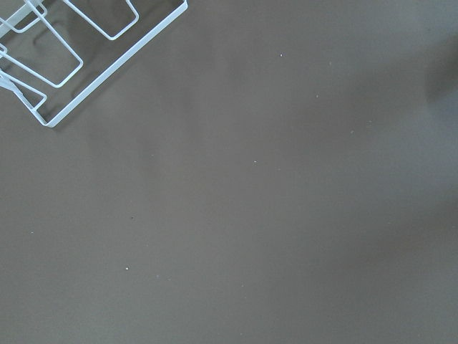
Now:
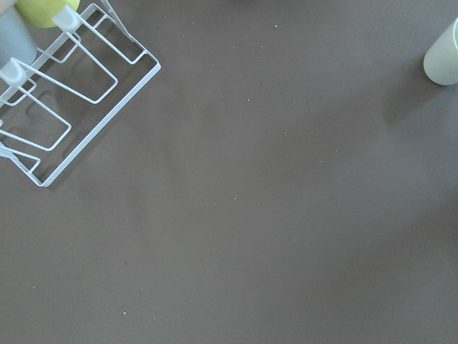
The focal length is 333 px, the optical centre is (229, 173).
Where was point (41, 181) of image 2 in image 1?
[45, 121]
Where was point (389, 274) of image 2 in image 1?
[407, 257]
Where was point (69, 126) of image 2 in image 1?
[81, 62]
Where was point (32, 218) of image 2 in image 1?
[34, 159]
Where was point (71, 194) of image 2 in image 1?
[79, 138]
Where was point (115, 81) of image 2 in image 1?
[136, 16]
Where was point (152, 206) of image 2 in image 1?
[165, 160]
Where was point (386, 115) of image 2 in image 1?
[428, 89]
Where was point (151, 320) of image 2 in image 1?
[154, 278]
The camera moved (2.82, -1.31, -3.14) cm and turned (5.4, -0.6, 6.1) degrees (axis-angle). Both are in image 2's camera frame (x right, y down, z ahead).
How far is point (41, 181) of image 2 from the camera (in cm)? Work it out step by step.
In image 1: (45, 121)
Lens distortion: small
Without the rotation = (45, 121) rotated by (-5.4, 0.6, -6.1) degrees = (48, 172)
Disparity in y = 172 - 181 = -9 px, too small to triangulate
Estimated depth ≈ 44.8 cm
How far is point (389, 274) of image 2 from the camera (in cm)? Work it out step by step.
In image 1: (407, 257)
Lens distortion: small
Without the rotation = (407, 257) rotated by (-5.4, 0.6, -6.1) degrees = (426, 271)
Disparity in x = 426 - 389 = 37 px
Pixels from centre = 426 - 229 = 197 px
Depth = (focal length · move right - pixels from centre · move ahead) / disparity = (333 · 2.82 - 197 · (-3.14)) / 37 = (939.06 - (-618.58)) / 37 = 1557.64 / 37 = 42.1 cm
